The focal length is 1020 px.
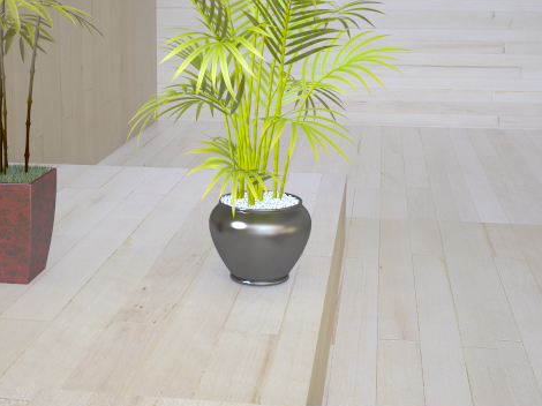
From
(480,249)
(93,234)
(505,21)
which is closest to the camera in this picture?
(93,234)

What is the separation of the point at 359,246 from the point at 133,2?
275 cm

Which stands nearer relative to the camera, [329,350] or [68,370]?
[68,370]

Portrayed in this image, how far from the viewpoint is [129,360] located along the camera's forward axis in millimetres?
2083

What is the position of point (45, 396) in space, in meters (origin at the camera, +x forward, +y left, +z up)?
(1.91, 0.42, -0.36)

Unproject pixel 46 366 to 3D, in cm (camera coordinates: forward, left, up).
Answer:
(204, 45, -33)

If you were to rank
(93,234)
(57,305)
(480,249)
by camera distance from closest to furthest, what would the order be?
(57,305), (93,234), (480,249)

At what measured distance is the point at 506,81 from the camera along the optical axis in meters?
6.50

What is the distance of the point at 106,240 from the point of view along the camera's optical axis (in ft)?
9.66

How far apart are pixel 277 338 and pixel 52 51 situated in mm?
2714

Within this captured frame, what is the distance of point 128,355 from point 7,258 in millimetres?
575

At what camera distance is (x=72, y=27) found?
4822mm

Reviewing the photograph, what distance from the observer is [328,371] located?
272 cm

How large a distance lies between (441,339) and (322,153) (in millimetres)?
2801

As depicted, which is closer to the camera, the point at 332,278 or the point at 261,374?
the point at 261,374

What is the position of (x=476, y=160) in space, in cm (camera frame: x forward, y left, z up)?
(554, -110, 23)

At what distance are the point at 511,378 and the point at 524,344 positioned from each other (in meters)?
0.26

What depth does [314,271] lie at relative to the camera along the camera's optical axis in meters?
2.69

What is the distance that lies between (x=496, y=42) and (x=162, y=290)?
4446 millimetres

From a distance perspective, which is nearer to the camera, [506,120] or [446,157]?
[446,157]

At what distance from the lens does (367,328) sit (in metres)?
3.05

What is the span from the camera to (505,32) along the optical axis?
6432 millimetres

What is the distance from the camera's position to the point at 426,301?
10.8ft
